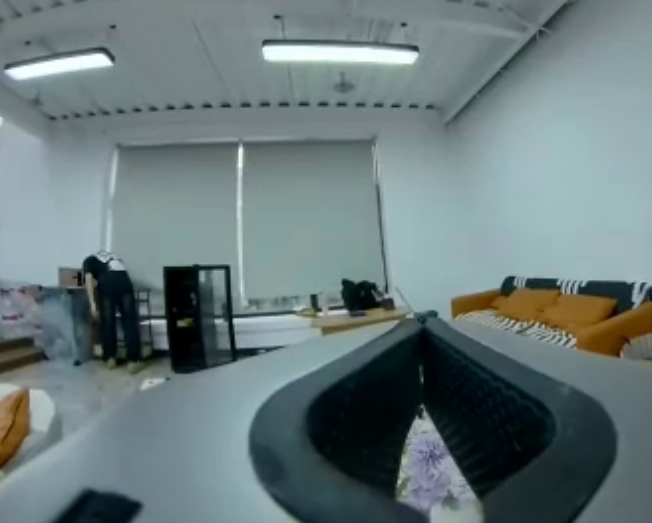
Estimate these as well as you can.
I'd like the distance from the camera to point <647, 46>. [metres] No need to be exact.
0.74m
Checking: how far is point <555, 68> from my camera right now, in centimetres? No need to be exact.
150cm
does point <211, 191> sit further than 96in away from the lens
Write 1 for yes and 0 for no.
1
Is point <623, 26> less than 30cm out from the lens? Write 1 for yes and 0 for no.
0
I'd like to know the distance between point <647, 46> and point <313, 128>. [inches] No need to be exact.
133in
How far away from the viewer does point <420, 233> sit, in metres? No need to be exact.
3.58m
